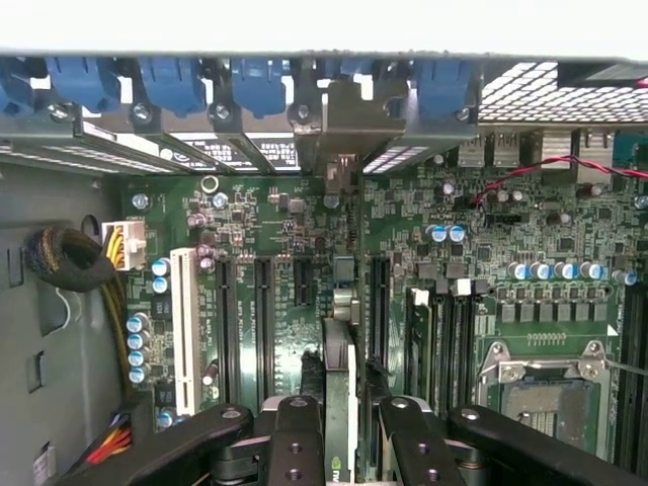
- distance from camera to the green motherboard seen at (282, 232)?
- Around 8.3 inches
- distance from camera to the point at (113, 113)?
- Around 3.9 inches
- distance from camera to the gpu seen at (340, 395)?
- Around 5.4 inches
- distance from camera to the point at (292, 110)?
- Around 4.0 inches
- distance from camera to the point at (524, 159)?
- Around 7.8 inches
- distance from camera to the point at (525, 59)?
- Around 2.5 inches
